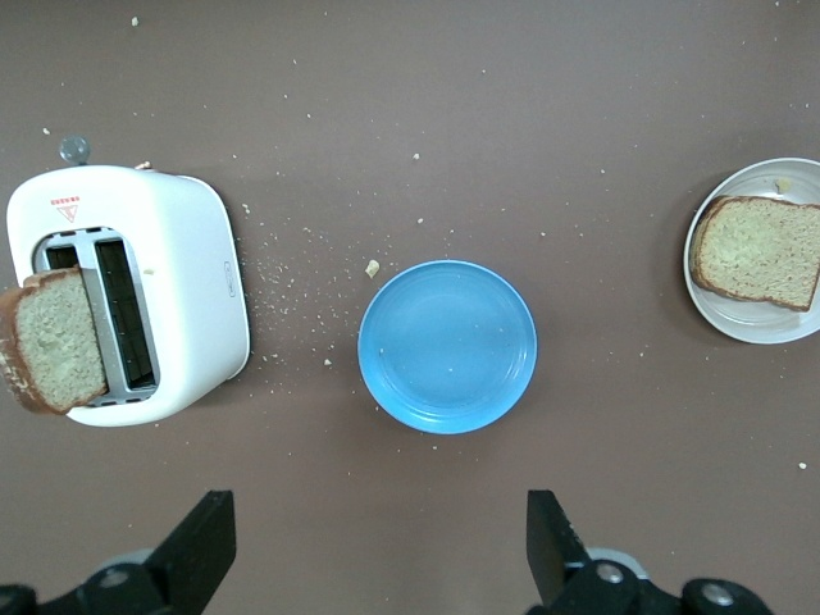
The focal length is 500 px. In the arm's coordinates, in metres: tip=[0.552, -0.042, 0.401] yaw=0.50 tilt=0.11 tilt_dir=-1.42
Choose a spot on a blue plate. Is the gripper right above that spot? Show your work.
Blue plate: pixel (449, 342)
Spot straight below the gripper: (418, 300)
Gap right in the image: about 0.034 m
Gap up in the image: about -0.049 m
Image right, in the arm's axes = (cos(yaw), sin(yaw)) = (cos(0.50), sin(0.50)) = (0.878, 0.479)
Image up, in the arm's axes = (-sin(yaw), cos(yaw)) = (-0.479, 0.878)
Move = gap right * image right + gap up * image up = 0.034 * (0.878, 0.479) + (-0.049) * (-0.479, 0.878) = (0.053, -0.027) m
Goal = tip + move = (0.552, -0.042) + (0.053, -0.027) = (0.605, -0.069) m
Length of the move = sqrt(0.053^2 + (-0.027)^2) = 0.059 m
Lined up (within 0.02 m)? 0.059 >= 0.02, so no
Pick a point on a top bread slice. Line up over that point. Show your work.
Top bread slice: pixel (53, 370)
Spot straight below the gripper: (418, 300)
Gap right in the image: about -0.270 m
Gap up in the image: about -0.017 m
Image right, in the arm's axes = (cos(yaw), sin(yaw)) = (cos(0.50), sin(0.50)) = (0.878, 0.479)
Image up, in the arm's axes = (-sin(yaw), cos(yaw)) = (-0.479, 0.878)
Move = gap right * image right + gap up * image up = -0.270 * (0.878, 0.479) + (-0.017) * (-0.479, 0.878) = (-0.229, -0.144) m
Goal = tip + move = (0.552, -0.042) + (-0.229, -0.144) = (0.323, -0.186) m
Length of the move = sqrt((-0.229)^2 + (-0.144)^2) = 0.271 m
Lined up before the move (within 0.02 m)? 0.271 >= 0.02, so no
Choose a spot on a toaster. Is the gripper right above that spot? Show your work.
Toaster: pixel (146, 236)
Spot straight below the gripper: (418, 300)
Gap right in the image: about -0.216 m
Gap up in the image: about 0.080 m
Image right, in the arm's axes = (cos(yaw), sin(yaw)) = (cos(0.50), sin(0.50)) = (0.878, 0.479)
Image up, in the arm's axes = (-sin(yaw), cos(yaw)) = (-0.479, 0.878)
Move = gap right * image right + gap up * image up = -0.216 * (0.878, 0.479) + 0.080 * (-0.479, 0.878) = (-0.228, -0.033) m
Goal = tip + move = (0.552, -0.042) + (-0.228, -0.033) = (0.324, -0.075) m
Length of the move = sqrt((-0.228)^2 + (-0.033)^2) = 0.230 m
Lined up (within 0.02 m)? 0.230 >= 0.02, so no
